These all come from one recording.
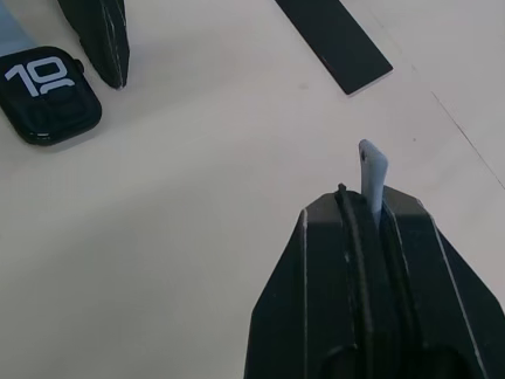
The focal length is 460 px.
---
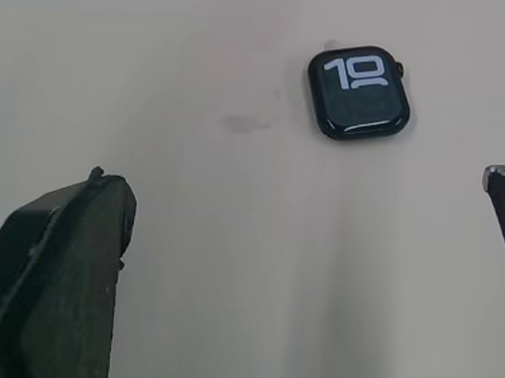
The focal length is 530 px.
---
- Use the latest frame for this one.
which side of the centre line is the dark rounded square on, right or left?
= right
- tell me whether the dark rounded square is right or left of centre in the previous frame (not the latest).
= left
